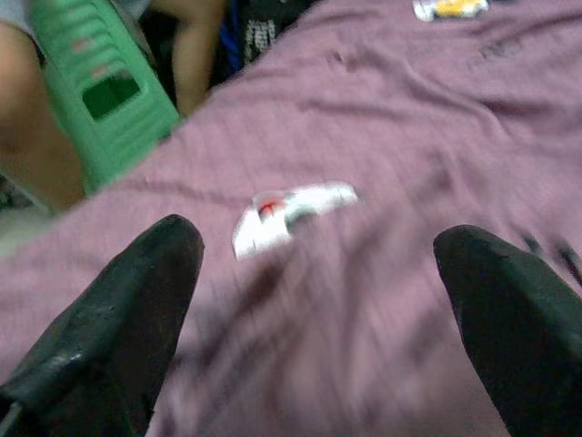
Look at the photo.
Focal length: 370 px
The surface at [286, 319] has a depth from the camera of 12.7cm.
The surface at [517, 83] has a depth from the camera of 30.4cm.
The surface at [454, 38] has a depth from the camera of 41.5cm.
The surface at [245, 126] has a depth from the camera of 35.4cm.
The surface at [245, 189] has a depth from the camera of 27.1cm.
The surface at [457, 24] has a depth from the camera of 44.2cm.
